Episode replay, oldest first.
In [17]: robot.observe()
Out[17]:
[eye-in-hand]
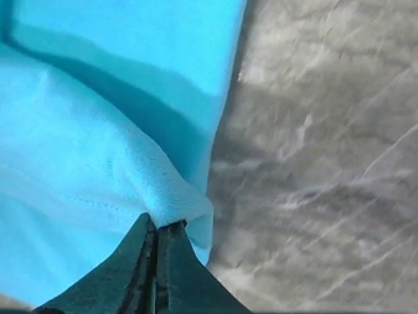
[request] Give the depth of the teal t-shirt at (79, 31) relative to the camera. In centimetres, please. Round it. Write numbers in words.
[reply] sixteen centimetres
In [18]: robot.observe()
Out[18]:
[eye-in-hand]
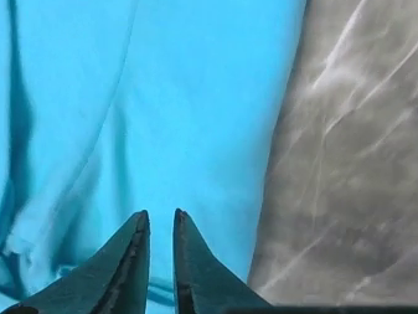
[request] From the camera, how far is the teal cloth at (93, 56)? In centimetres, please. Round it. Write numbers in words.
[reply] twenty-one centimetres
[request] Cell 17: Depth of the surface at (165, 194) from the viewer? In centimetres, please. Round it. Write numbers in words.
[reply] fourteen centimetres
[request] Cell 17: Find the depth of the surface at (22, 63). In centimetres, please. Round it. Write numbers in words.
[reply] sixteen centimetres
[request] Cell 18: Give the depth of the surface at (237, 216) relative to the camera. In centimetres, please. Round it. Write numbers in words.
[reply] twenty centimetres
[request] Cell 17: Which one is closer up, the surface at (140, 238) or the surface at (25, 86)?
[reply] the surface at (140, 238)
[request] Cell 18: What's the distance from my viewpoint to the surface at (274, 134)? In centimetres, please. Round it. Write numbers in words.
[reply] nineteen centimetres
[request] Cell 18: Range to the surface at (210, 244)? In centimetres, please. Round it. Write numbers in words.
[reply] twenty centimetres
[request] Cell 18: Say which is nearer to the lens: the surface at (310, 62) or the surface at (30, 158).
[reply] the surface at (310, 62)
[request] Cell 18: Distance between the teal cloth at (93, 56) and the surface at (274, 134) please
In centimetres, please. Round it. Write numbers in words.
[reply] eight centimetres
